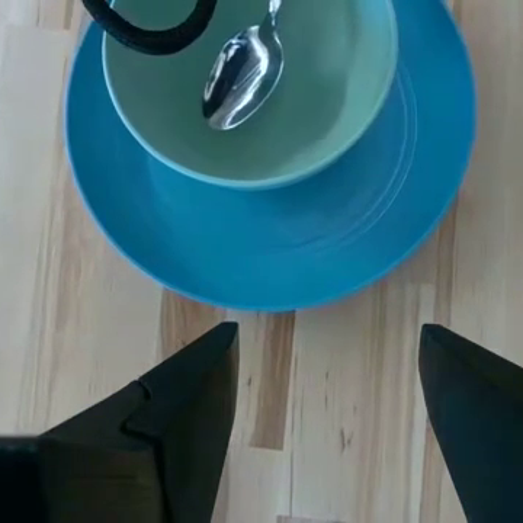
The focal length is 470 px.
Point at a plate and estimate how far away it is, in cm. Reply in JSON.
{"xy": [281, 249], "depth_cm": 29.9}
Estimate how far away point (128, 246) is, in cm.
28.3
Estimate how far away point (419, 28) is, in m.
0.297
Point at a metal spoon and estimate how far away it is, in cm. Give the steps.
Position in the image: (244, 74)
Edges: (221, 51), (277, 79)
Span in the image = sqrt((277 - 221)^2 + (79 - 51)^2) = 63 px
Actual span: about 3.8 cm
Distance from the camera = focal length * actual span / span in the image = 470 * 3.8 / 63 = 28.3 cm
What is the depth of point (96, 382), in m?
0.307
